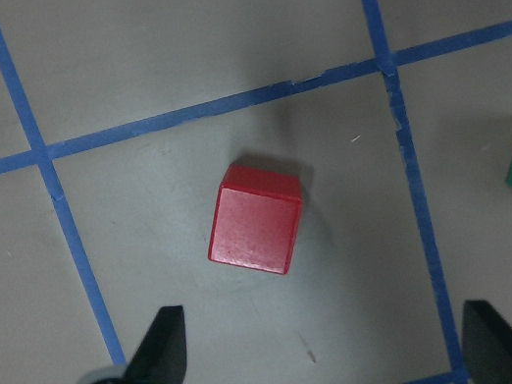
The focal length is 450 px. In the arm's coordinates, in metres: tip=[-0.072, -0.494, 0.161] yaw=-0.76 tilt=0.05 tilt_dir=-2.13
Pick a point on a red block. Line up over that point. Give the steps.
Red block: at (259, 202)
Spot straight below the gripper: (302, 197)
Error right in the image ≈ -0.027 m
Error up in the image ≈ 0.012 m
Image right, in the arm's axes = (cos(yaw), sin(yaw)) = (cos(-0.76), sin(-0.76)) = (0.725, -0.689)
Image up, in the arm's axes = (-sin(yaw), cos(yaw)) = (0.689, 0.725)
Move = error right × image right + error up × image up = -0.027 × (0.725, -0.689) + 0.012 × (0.689, 0.725) = (-0.011, 0.027) m
Goal = tip + move = (-0.072, -0.494) + (-0.011, 0.027) = (-0.083, -0.467) m
Distance to move = √((-0.011)² + 0.027²) = 0.029 m
Lined up before the move (within 0.02 m)? 0.029 ≥ 0.02, so no
